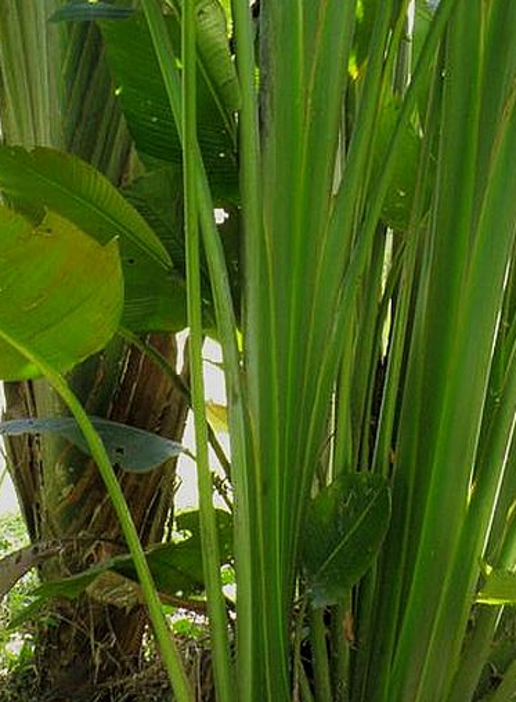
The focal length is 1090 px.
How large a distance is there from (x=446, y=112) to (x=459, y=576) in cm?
49

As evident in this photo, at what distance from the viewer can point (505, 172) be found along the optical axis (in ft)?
3.59

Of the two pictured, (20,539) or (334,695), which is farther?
(20,539)

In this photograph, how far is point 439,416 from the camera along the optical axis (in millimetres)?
1146

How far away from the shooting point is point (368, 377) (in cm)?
127

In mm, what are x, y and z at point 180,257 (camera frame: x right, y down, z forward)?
(-88, -106, 1243)

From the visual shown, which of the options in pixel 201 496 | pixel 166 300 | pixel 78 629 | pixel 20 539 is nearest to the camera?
pixel 201 496

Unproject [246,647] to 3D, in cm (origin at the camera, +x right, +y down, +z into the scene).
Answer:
(-1, 29, 107)

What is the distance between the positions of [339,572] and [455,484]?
0.15 m

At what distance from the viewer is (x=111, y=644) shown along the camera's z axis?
1.46m

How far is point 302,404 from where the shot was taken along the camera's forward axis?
1115 mm

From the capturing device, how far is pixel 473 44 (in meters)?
1.14

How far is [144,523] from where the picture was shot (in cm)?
152

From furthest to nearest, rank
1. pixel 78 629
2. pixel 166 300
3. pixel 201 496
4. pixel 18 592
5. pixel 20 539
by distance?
pixel 20 539
pixel 18 592
pixel 78 629
pixel 166 300
pixel 201 496

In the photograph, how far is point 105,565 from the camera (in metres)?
1.13

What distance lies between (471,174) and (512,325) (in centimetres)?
20

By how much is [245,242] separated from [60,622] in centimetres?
67

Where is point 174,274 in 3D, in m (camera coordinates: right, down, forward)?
(-0.09, -0.08, 1.19)

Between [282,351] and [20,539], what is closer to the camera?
[282,351]

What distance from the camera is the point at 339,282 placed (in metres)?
1.11

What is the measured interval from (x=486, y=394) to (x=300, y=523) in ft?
0.81

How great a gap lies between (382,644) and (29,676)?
1.93ft

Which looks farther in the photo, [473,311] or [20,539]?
[20,539]
